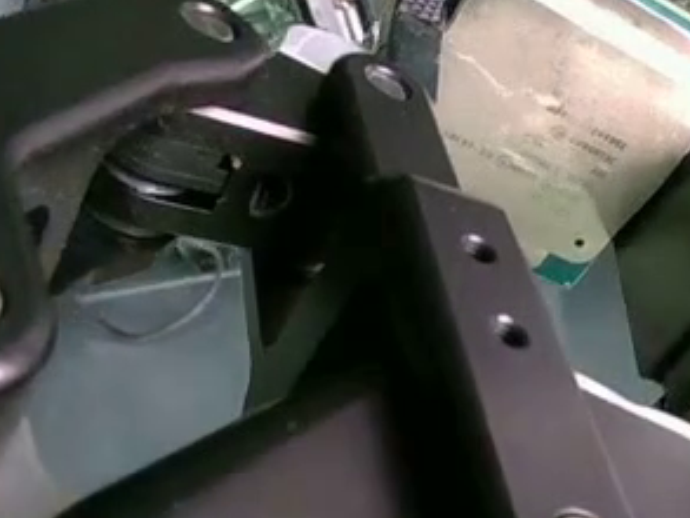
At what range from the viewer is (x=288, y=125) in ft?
0.363

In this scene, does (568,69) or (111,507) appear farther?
(568,69)

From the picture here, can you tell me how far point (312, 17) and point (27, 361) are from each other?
28.9cm

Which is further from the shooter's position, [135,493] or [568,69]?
[568,69]

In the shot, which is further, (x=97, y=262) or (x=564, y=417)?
(x=97, y=262)

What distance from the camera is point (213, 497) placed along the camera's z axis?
6.5 centimetres

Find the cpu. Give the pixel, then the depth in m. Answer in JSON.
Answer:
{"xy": [578, 109], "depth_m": 0.142}

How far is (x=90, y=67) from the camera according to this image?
0.306ft

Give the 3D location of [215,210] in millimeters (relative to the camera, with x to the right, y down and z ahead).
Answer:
(-14, -5, 110)

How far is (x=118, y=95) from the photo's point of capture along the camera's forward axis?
93 millimetres

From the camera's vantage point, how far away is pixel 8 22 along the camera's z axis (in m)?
0.094

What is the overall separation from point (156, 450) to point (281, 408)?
26.8 cm

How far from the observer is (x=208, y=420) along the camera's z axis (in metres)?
0.337

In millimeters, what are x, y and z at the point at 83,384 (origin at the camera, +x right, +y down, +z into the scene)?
(-100, 49, 381)

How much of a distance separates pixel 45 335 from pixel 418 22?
0.084 m

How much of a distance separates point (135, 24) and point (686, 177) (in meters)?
0.088

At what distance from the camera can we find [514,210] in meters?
0.156

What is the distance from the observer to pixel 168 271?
1.396 feet
